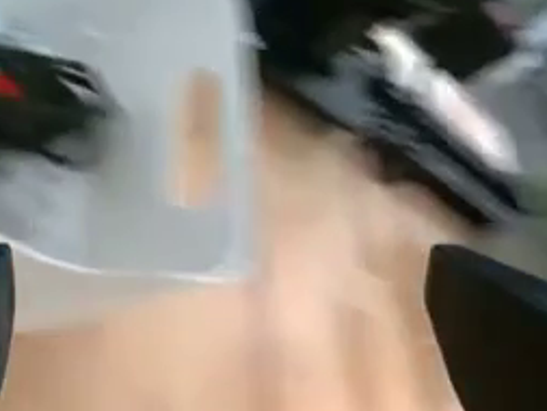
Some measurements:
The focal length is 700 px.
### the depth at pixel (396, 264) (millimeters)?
454 millimetres

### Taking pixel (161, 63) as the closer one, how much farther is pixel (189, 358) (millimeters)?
37 millimetres

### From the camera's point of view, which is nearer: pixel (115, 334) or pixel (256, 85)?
Pixel (115, 334)

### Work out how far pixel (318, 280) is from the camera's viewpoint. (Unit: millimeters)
376 millimetres

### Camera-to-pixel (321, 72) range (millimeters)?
430 millimetres

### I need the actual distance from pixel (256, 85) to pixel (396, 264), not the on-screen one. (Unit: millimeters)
145 millimetres

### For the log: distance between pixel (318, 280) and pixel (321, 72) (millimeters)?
132 millimetres

